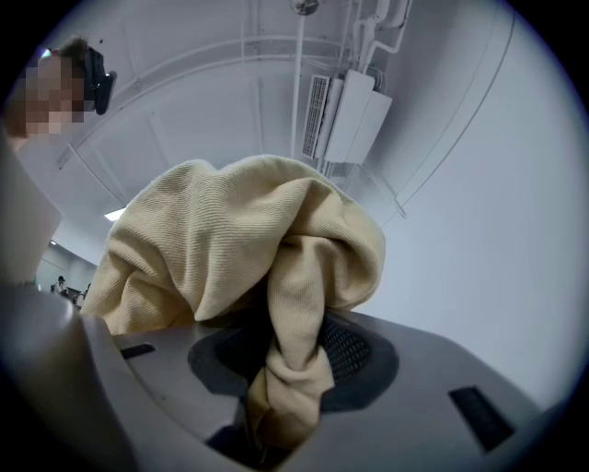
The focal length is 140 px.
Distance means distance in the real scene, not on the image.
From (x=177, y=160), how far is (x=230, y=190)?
2.60 metres

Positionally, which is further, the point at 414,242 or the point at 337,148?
the point at 337,148

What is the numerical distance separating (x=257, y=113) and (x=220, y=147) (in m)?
0.70

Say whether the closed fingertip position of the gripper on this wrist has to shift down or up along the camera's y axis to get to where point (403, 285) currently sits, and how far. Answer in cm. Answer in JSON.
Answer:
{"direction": "down", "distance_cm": 45.4}

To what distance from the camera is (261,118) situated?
1407 millimetres

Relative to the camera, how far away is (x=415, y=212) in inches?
42.65

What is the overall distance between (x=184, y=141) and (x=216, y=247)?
2426 millimetres

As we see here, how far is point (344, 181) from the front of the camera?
2.18 meters

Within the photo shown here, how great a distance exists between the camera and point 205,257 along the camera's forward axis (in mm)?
64

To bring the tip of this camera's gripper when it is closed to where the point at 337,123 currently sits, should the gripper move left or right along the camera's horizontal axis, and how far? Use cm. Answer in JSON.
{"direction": "right", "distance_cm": 42.5}

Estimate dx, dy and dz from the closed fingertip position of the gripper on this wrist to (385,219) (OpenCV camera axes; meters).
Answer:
(1.118, -0.291, 1.414)

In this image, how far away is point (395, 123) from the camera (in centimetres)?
104.9

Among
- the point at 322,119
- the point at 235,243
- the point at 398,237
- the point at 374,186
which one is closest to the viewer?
the point at 235,243

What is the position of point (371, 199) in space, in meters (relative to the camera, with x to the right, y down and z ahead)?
(1.054, -0.544, 1.728)

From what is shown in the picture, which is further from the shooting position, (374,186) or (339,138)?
(374,186)

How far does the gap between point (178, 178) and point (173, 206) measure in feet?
0.05

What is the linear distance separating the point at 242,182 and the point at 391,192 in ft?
5.89

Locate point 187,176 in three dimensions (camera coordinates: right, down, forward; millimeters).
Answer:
(-62, -36, 65)

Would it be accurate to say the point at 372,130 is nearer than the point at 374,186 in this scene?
Yes

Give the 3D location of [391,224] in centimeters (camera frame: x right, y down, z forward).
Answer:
(113.1, -17.2, 142.4)

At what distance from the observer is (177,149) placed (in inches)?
57.20

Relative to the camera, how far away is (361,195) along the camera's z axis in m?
1.94

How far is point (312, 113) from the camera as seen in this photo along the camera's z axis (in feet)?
3.55

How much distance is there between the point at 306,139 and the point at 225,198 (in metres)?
1.69

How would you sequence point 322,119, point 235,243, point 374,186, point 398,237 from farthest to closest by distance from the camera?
1. point 374,186
2. point 398,237
3. point 322,119
4. point 235,243

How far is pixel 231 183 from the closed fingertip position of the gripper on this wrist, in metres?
0.10

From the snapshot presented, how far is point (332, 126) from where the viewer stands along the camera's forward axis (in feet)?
3.82
